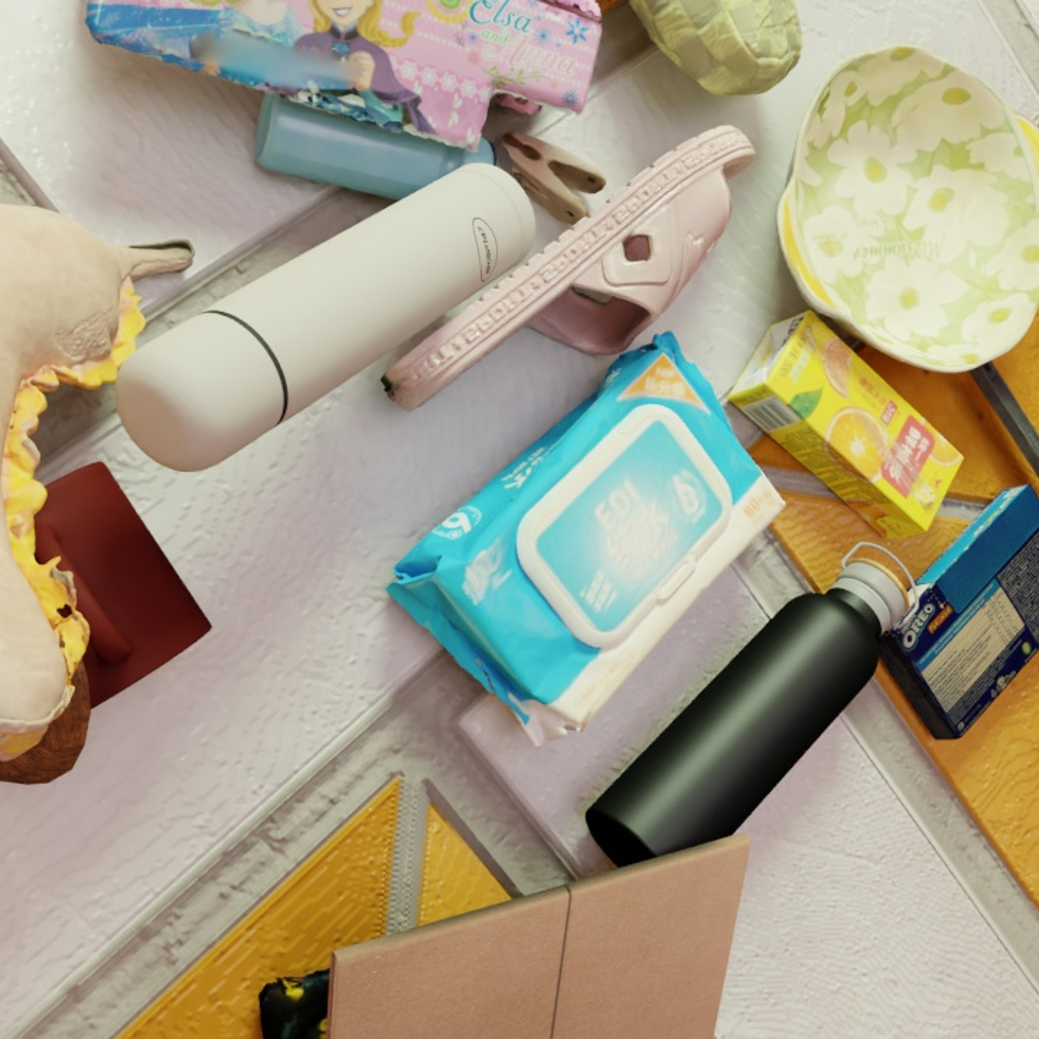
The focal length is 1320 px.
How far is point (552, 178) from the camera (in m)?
0.680
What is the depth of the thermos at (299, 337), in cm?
55.4
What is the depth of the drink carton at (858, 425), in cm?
75.3
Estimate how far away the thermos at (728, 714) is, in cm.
69.8
